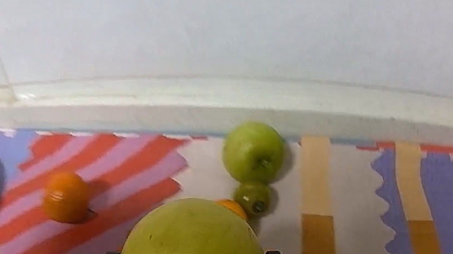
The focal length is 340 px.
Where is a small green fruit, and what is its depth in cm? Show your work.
Location: (253, 195)
Edge pixels: (242, 183), (267, 211)
Apparent size = √((267 − 242)² + (211 − 183)²) = 38 px
True size ≈ 2.7 cm
Distance from the camera = focal length × true size / apparent size = 340 × 2.7 / 38 = 24.2 cm
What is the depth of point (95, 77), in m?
0.311
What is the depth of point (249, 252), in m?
0.094
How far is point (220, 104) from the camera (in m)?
0.287
